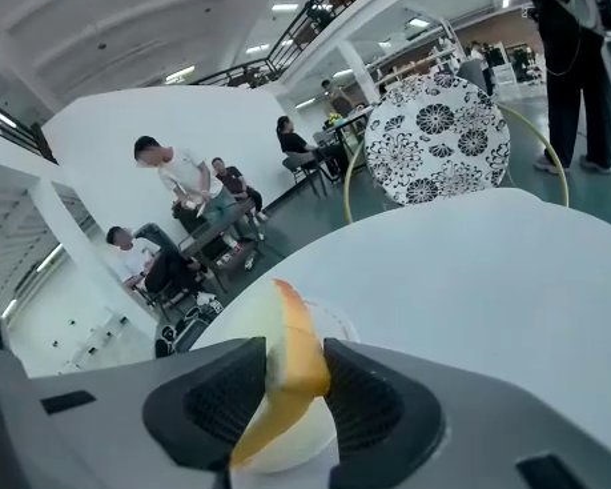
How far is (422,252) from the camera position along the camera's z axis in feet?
0.644

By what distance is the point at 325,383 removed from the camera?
0.301 ft

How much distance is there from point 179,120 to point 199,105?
41.2 centimetres

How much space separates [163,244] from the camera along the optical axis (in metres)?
2.208

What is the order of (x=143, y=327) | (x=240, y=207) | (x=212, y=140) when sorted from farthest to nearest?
1. (x=212, y=140)
2. (x=143, y=327)
3. (x=240, y=207)

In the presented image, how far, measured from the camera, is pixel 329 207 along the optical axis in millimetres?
2346

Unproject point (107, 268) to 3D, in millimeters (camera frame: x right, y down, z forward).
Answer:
(-2289, 292, 1716)

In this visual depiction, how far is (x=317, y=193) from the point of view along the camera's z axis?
295.2cm

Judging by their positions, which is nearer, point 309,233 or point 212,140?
point 309,233

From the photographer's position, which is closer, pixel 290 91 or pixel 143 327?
pixel 143 327

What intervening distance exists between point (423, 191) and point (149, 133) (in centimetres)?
342.9

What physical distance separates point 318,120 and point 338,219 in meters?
4.788

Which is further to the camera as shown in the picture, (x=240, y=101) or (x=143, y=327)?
(x=240, y=101)

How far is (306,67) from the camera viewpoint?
13.175 ft

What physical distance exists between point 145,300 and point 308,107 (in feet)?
19.680

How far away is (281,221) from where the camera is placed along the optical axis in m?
2.762

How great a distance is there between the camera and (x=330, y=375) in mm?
94

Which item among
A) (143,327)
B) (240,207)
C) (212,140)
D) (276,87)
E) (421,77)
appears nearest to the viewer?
(421,77)

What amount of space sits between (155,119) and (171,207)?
54.79 inches

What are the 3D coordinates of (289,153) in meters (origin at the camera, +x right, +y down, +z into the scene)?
(-0.199, -1.191, 2.502)

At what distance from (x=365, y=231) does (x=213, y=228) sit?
4.018 ft

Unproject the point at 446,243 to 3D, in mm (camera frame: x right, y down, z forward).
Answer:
(146, -1, 188)

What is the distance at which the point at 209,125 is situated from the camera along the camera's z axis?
2686mm
